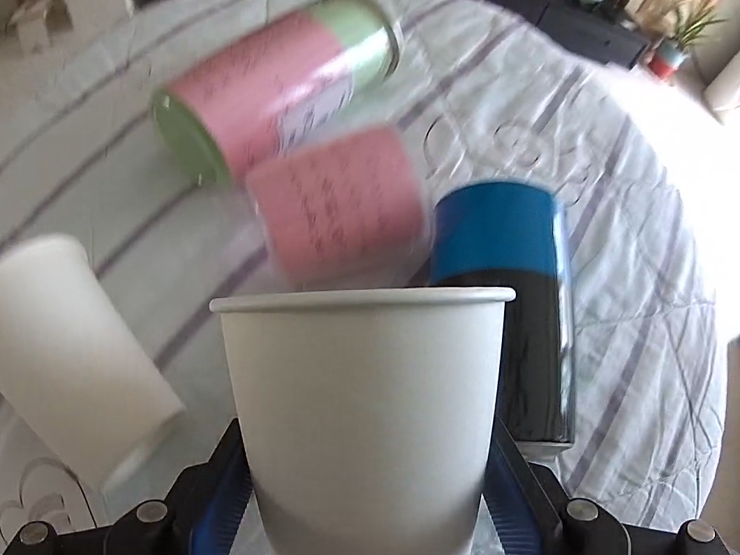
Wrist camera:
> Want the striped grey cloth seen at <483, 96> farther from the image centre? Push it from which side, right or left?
left
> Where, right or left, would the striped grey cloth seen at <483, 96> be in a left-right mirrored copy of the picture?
left
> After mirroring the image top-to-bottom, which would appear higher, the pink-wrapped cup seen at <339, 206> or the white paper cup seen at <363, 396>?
the white paper cup
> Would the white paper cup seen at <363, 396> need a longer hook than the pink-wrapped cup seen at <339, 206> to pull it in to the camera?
no
